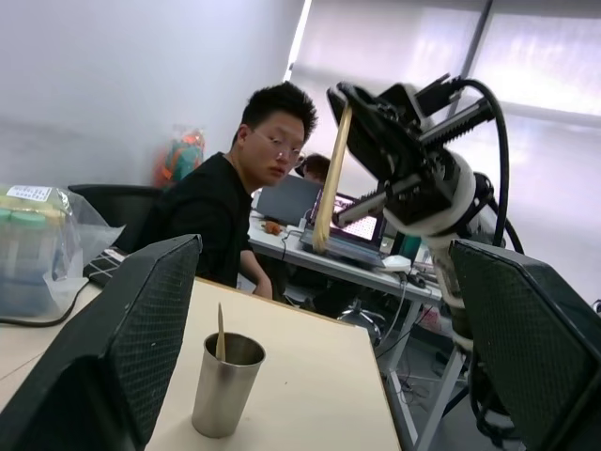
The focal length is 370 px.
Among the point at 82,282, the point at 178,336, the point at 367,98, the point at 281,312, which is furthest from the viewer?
the point at 281,312

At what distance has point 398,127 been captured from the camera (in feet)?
0.677

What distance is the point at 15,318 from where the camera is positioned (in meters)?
0.441

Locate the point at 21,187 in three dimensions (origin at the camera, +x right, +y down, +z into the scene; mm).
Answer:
(-356, -50, 475)

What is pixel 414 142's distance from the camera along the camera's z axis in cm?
21.6

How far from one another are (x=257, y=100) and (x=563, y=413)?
100.1cm

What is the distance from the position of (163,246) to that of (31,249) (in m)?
0.463

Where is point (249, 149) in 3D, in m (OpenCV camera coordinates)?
(-0.129, -0.206, 1.000)

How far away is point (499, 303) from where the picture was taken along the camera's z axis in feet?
0.260

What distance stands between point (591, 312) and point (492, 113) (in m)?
0.201

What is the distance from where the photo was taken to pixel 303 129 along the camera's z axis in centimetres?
100.5

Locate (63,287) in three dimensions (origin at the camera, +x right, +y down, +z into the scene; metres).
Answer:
(-0.284, 0.074, 0.448)

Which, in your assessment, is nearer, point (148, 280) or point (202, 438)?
point (148, 280)

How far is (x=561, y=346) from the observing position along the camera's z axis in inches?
2.44

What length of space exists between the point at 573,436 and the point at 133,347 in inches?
3.00

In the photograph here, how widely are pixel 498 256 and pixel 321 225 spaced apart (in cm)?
5.7

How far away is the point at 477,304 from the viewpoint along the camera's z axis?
0.290 ft

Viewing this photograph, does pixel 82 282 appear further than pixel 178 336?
Yes

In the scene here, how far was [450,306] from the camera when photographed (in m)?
0.327

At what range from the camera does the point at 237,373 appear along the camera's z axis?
34.6cm

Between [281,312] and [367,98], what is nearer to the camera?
[367,98]

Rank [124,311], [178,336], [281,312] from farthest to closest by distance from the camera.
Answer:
[281,312] > [178,336] > [124,311]

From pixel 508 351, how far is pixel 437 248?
22.2 cm
